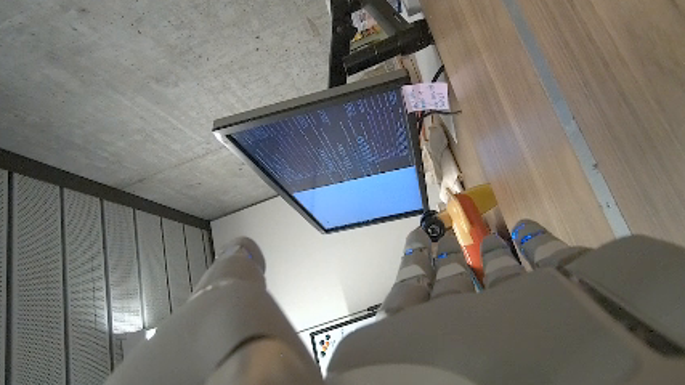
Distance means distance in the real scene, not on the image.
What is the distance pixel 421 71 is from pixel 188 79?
2.863 ft

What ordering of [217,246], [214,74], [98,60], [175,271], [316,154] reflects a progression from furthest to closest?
[217,246], [175,271], [214,74], [98,60], [316,154]

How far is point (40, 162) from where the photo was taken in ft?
5.172

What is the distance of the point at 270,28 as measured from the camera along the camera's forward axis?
1266mm

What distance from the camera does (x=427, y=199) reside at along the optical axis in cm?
99.1

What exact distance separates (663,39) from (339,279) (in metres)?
2.249

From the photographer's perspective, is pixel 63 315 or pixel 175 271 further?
pixel 175 271

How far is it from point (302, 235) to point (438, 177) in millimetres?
1500

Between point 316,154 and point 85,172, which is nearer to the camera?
point 316,154

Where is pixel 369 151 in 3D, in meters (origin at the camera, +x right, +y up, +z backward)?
(0.061, 0.080, -0.767)

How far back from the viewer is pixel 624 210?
204 millimetres

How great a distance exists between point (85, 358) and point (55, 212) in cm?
56.9

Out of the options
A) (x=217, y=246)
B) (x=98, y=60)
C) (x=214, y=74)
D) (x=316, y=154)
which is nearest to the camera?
(x=316, y=154)

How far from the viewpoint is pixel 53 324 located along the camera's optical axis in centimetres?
142.0

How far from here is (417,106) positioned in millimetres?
650

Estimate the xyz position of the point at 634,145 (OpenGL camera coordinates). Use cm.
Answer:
(15.5, 2.3, -18.0)

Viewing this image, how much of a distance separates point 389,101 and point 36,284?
1535 mm

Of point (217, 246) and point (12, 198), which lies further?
point (217, 246)

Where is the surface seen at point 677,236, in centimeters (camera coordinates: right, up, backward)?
(16.7, -2.0, -16.7)

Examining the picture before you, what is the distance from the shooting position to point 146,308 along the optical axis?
1843mm

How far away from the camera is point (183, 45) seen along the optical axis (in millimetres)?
1243

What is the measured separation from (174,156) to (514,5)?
176.7 centimetres

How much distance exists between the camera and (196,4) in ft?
3.704
